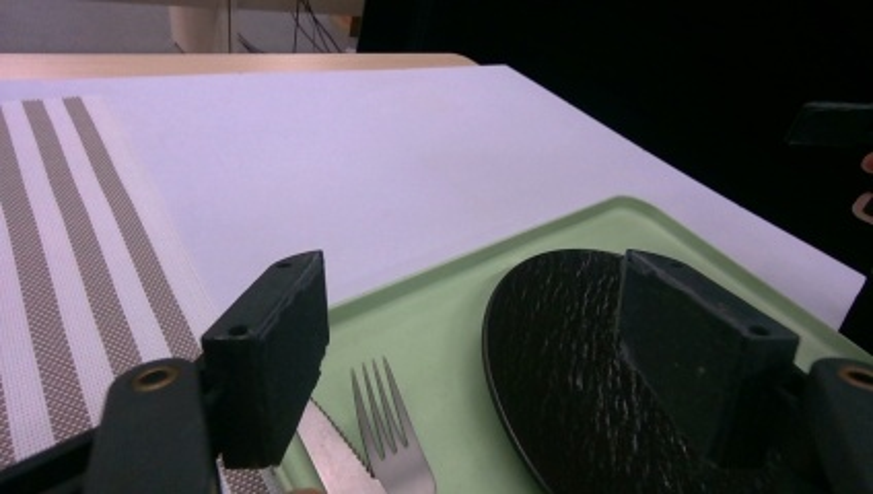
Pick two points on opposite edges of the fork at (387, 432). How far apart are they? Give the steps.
Actual size ≈ 2.2 cm
Edge pixels: (364, 442), (410, 424)
Apparent size = √((410 − 364)² + (442 − 424)²) = 49 px
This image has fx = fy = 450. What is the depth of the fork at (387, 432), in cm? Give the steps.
Depth = focal length × actual size ÷ apparent size = 450 × 2.2 ÷ 49 = 20.2 cm
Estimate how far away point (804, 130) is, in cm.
27.5
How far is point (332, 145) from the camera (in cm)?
38.3
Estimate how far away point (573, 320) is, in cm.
27.5
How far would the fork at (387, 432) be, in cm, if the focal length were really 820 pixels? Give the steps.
Depth = focal length × actual size ÷ apparent size = 820 × 2.2 ÷ 49 = 36.8 cm
